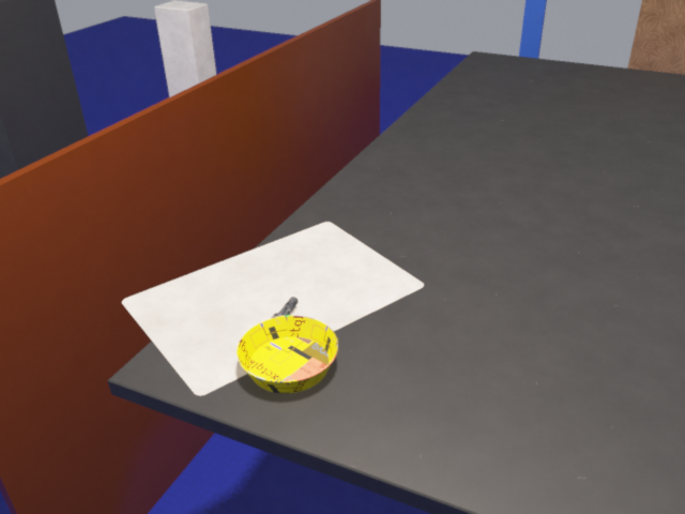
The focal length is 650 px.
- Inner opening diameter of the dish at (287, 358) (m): 0.137
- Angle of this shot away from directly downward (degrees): 57
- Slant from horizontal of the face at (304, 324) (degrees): 67
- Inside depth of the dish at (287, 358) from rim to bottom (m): 0.030
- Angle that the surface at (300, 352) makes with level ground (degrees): 0
